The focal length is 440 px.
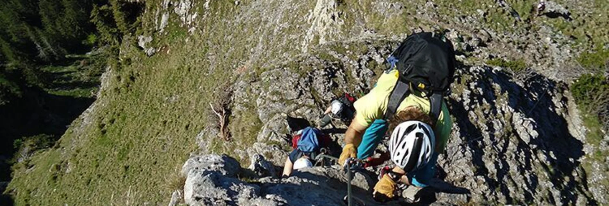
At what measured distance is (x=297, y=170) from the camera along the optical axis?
356 inches

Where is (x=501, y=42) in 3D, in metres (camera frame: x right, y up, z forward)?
(8.70, 2.66, 19.33)

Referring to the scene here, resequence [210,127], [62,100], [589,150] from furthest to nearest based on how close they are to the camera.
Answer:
[62,100]
[210,127]
[589,150]

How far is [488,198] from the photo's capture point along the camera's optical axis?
10.2m

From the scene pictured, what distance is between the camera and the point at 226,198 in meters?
6.87

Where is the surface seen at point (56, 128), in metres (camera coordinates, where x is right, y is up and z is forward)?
(-37.47, -3.85, 66.38)

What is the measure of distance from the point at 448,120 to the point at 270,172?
4.50 m

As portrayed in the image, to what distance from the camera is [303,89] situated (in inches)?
566

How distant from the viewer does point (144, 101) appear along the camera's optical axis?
125 feet

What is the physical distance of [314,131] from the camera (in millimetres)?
10820

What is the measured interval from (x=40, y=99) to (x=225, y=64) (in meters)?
56.6

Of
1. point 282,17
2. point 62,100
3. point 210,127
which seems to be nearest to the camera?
point 210,127

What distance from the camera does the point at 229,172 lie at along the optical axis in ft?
26.6

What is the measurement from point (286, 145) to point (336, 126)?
1539 millimetres

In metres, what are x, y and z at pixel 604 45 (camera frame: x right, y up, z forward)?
(13.74, 2.63, 20.06)

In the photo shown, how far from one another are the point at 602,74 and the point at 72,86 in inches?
3102

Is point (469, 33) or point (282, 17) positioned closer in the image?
point (469, 33)

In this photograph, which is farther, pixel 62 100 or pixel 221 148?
pixel 62 100

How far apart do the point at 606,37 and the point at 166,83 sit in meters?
30.8

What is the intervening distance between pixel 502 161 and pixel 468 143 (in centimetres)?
103

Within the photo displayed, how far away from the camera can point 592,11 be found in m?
22.1

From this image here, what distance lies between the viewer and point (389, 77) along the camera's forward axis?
703 cm
